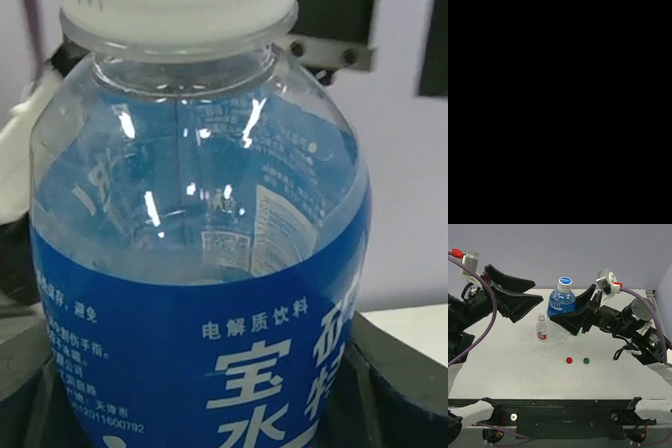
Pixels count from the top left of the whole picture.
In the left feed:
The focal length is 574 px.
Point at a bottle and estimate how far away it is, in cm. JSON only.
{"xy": [194, 302], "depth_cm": 7.5}
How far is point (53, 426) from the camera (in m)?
0.083
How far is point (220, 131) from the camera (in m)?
0.077
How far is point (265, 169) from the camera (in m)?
0.078
